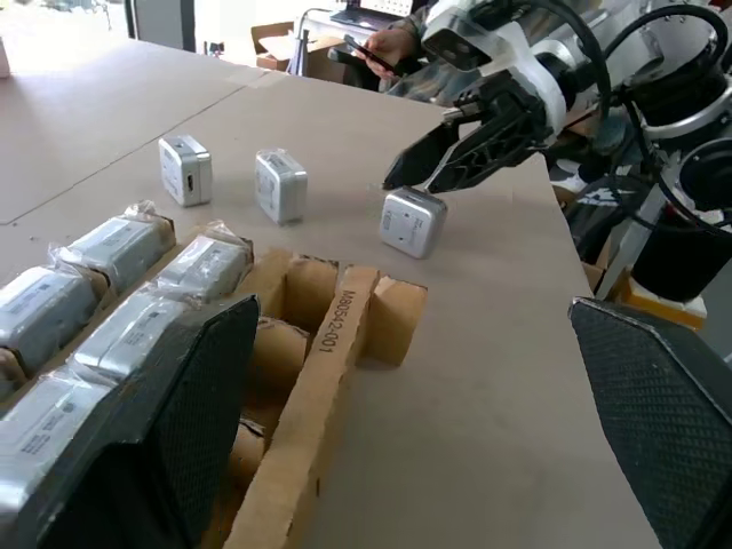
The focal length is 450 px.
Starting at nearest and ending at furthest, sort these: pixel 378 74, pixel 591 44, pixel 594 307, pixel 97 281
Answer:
pixel 594 307 < pixel 97 281 < pixel 591 44 < pixel 378 74

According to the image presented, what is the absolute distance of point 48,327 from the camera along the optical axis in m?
0.163

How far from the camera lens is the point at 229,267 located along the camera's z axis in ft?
0.660

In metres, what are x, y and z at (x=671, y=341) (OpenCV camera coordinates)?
(0.049, 0.010, 0.072)

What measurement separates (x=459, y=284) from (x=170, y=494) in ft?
0.838

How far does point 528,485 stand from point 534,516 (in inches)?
0.52

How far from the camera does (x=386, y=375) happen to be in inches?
8.92

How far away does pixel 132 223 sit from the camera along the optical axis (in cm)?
21.6

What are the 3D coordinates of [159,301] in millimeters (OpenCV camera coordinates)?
(-81, 8, 173)

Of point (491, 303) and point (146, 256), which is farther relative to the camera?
point (491, 303)

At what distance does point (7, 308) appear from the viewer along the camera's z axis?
16.1 centimetres

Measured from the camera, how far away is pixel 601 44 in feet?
0.927

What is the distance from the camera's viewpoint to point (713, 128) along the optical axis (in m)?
0.322

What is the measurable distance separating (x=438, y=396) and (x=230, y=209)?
0.661 ft

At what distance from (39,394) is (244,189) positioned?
9.57 inches

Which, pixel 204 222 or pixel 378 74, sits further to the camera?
pixel 378 74

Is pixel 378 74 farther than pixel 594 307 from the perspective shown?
Yes

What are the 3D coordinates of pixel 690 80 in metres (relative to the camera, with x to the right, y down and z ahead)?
(0.216, -0.135, 0.302)

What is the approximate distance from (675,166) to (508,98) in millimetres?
180

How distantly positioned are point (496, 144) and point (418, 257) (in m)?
0.090

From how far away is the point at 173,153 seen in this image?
11.93 inches

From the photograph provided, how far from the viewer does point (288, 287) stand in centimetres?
22.1

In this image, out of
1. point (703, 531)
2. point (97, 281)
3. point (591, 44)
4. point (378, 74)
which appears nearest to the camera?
point (703, 531)
